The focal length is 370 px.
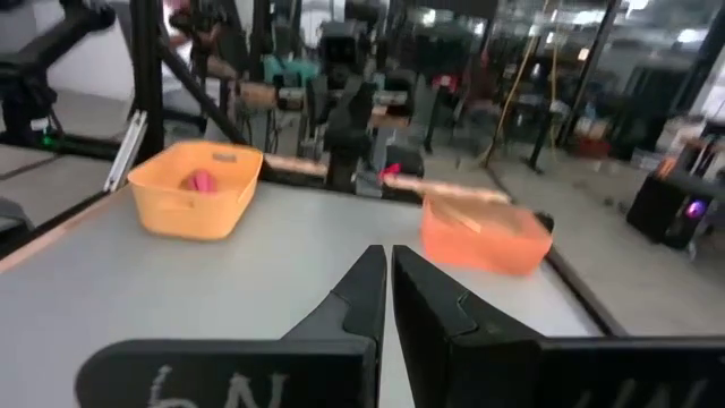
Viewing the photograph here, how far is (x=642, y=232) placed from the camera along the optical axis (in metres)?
2.990

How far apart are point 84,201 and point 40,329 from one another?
0.276m

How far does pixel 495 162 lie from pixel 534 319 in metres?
3.916

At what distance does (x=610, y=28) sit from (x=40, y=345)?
15.167 ft

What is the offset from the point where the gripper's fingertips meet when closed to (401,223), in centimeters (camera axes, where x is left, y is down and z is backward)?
(-6.4, 2.4, -55.4)

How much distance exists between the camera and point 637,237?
2.942 meters

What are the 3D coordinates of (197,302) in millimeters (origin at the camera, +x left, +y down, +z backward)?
(178, 112, -401)

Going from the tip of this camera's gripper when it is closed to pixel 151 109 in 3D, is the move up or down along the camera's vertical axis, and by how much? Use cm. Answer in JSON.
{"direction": "up", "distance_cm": 18.1}

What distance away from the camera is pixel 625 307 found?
1.996 metres

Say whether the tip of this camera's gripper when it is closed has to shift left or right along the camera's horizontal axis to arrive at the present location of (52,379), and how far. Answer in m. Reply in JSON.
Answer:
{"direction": "left", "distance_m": 0.260}

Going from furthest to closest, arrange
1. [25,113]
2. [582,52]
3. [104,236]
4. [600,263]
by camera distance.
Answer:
1. [582,52]
2. [600,263]
3. [25,113]
4. [104,236]

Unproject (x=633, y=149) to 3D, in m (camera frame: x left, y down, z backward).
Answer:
(-3.039, -0.564, -4.041)

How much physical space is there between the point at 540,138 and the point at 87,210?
4282mm

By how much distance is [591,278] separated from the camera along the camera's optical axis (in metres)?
2.229

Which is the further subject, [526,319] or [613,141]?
[613,141]

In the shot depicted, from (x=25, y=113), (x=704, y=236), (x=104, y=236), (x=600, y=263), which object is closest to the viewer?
(x=104, y=236)

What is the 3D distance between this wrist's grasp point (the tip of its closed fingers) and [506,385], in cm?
6.5

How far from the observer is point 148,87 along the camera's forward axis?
25.04 inches

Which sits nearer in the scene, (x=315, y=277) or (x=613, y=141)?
(x=315, y=277)

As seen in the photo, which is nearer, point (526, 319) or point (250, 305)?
point (250, 305)

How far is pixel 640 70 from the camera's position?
3.758 metres

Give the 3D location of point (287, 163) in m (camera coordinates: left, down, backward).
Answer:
(0.159, -0.079, -0.806)

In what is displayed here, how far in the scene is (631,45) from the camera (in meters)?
3.666

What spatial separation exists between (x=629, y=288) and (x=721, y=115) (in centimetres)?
241.9

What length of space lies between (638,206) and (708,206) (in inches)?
17.31

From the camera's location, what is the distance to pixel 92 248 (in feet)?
1.494

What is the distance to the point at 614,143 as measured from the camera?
4030mm
